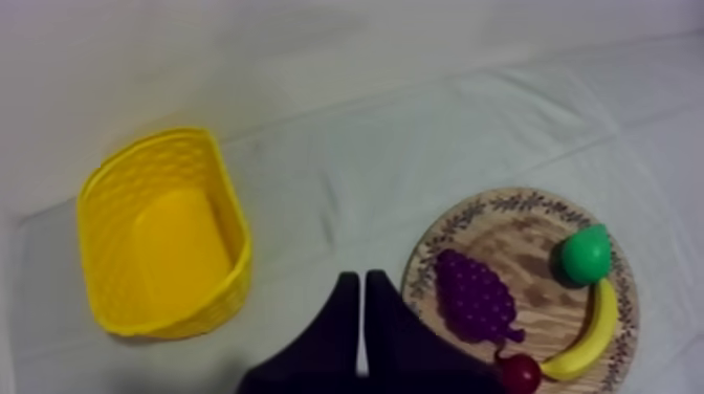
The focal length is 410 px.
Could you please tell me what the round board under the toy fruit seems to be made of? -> The round board seems to be made of wood.
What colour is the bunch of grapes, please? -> The bunch of grapes is purple.
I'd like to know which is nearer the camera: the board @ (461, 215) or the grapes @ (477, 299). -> the grapes
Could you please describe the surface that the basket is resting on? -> A pale, slightly wrinkled sheet or cloth.
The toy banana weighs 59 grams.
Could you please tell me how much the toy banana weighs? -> The toy banana weighs 59 grams.
